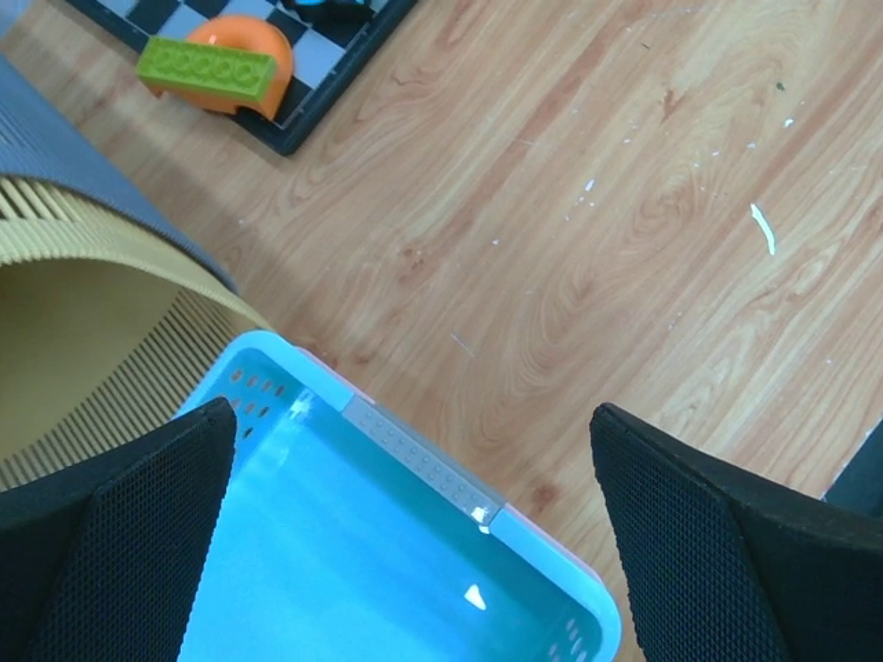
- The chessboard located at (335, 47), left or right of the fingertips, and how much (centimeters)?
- 6.1 centimeters to the left
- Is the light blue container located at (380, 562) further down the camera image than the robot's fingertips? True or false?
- true
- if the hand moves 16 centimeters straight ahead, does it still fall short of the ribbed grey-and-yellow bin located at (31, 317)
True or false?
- true
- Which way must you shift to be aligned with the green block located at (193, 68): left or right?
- left
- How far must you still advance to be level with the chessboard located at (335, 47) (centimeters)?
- 34.5 centimeters
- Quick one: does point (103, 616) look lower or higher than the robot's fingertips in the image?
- lower
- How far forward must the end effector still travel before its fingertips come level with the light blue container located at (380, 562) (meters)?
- 0.041 meters
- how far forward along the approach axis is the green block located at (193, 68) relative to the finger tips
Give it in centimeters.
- 31.2 centimeters
